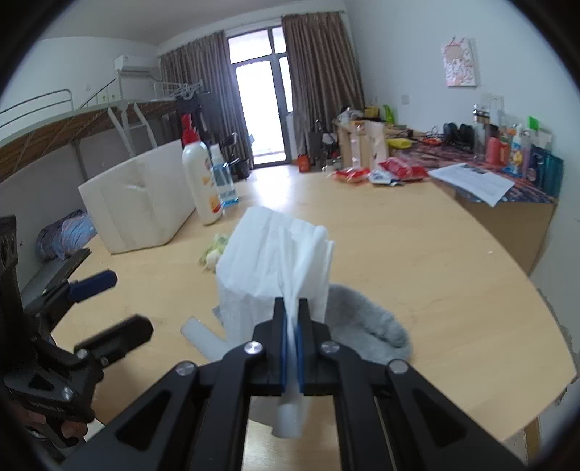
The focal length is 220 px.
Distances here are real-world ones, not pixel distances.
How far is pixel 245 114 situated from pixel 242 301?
154.10 inches

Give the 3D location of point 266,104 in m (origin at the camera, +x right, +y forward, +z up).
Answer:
(-0.384, 3.136, 2.352)

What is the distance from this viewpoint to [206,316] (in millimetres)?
203

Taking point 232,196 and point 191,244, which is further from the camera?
point 232,196

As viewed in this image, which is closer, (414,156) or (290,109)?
(414,156)

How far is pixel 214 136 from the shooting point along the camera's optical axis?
3150 mm

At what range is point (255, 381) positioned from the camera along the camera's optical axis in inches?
2.60

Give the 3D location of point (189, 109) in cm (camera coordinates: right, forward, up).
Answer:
(-130.7, 227.7, 178.7)

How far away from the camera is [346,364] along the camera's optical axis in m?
0.07

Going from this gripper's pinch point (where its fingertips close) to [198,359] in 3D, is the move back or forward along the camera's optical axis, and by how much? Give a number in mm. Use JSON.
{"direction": "forward", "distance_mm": 32}

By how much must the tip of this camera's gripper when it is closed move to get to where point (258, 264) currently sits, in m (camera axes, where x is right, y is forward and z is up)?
(-0.020, 0.003, 0.026)

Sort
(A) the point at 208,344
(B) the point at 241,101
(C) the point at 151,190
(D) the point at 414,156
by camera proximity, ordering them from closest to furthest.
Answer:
(A) the point at 208,344 < (C) the point at 151,190 < (D) the point at 414,156 < (B) the point at 241,101

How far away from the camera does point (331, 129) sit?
10.087 feet

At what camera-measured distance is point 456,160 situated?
0.57 m

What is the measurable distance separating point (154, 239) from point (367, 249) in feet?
1.10

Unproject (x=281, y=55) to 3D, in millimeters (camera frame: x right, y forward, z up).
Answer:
(-135, 2601, 3091)

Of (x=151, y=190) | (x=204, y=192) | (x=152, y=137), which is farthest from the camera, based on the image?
(x=152, y=137)

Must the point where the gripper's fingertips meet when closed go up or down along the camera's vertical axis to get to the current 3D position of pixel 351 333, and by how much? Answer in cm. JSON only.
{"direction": "down", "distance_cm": 3.0}

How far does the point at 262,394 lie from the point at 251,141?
12.817 ft

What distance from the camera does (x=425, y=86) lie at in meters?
1.05

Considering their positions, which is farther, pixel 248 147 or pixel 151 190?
pixel 248 147

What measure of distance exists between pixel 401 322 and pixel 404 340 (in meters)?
0.03

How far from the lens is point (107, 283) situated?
15.5 centimetres

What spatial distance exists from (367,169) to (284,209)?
21.1cm

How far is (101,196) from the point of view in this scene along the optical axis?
27.6 cm

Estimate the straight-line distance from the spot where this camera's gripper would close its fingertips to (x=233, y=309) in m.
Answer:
0.04

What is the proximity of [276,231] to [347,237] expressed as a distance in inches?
6.50
